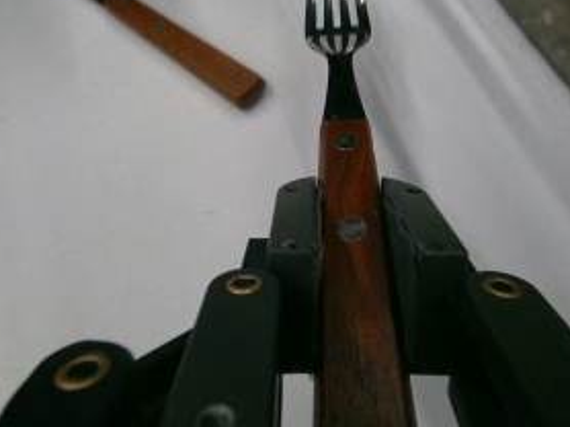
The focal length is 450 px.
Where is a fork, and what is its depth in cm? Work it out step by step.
Pixel: (337, 37)
Opposite edges: (306, 27), (370, 27)
Apparent size = 370 - 306 = 64 px
Actual size ~ 2.4 cm
Distance = focal length * actual size / apparent size = 450 * 2.4 / 64 = 16.9 cm
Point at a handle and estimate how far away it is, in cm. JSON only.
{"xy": [361, 378], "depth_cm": 6.7}
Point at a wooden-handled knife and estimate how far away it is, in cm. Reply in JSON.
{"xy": [222, 72], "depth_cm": 19.0}
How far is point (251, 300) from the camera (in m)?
0.07
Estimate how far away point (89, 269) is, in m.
0.17
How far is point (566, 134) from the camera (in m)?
0.17
